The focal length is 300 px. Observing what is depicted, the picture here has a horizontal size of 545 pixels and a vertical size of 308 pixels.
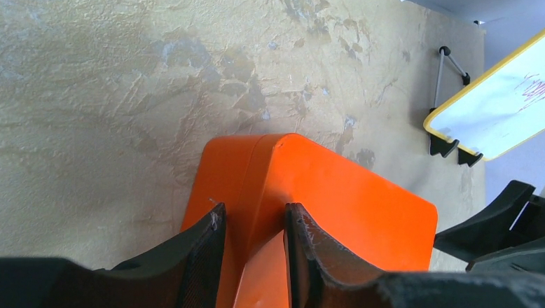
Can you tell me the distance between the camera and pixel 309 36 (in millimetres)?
258

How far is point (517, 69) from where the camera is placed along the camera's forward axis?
0.328 metres

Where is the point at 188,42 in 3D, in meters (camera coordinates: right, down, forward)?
(-0.051, -0.067, 0.183)

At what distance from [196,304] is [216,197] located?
80 mm

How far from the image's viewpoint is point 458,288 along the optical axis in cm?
3.2

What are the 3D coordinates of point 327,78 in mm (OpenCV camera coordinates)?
(50, -69, 275)

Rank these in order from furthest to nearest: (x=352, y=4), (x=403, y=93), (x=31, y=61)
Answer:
(x=403, y=93) → (x=352, y=4) → (x=31, y=61)

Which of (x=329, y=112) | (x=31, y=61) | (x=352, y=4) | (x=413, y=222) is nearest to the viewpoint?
(x=31, y=61)

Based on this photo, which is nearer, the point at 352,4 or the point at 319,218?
the point at 319,218

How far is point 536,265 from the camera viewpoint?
0.247m

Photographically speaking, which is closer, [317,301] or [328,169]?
[317,301]

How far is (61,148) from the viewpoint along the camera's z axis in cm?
14.1

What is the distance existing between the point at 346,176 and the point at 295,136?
4.9 centimetres

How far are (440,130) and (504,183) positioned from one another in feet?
1.452

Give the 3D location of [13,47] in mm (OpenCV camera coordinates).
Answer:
(-110, -45, 129)

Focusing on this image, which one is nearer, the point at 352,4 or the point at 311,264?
the point at 311,264

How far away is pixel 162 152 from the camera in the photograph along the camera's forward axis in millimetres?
174

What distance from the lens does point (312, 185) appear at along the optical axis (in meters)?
0.163

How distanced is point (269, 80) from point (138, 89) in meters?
0.097

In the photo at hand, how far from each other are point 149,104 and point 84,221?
0.068 m

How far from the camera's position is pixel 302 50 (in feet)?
0.825

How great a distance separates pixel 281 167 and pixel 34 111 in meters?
0.114

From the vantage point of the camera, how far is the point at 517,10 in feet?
1.908
